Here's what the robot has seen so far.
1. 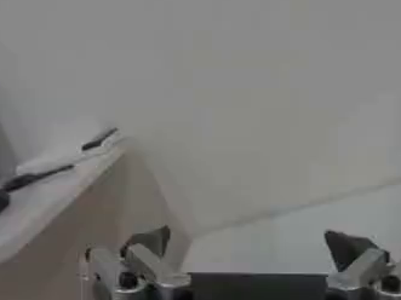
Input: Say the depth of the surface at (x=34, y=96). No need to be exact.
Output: 721 millimetres, roughly.
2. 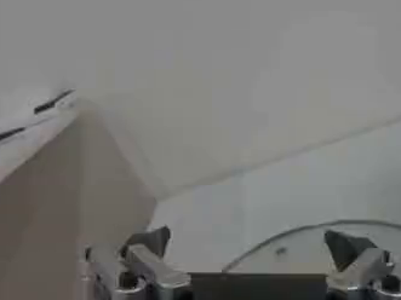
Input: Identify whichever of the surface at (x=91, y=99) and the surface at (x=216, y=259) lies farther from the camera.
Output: the surface at (x=91, y=99)
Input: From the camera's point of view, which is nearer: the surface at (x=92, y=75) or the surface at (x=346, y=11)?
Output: It looks like the surface at (x=346, y=11) is nearer.
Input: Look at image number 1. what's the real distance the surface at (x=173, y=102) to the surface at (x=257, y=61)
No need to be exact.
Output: Estimated: 156 millimetres.
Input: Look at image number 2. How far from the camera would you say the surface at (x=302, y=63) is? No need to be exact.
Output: The surface at (x=302, y=63) sits about 610 millimetres away.
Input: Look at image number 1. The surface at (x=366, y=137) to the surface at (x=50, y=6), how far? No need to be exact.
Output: About 556 millimetres apart.
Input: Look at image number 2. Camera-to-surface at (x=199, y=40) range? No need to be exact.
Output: 615 millimetres, roughly.
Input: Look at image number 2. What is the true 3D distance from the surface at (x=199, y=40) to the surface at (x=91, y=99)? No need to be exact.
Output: I get 207 millimetres.
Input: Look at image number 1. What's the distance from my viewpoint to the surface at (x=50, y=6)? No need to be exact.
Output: The surface at (x=50, y=6) sits about 662 millimetres away.
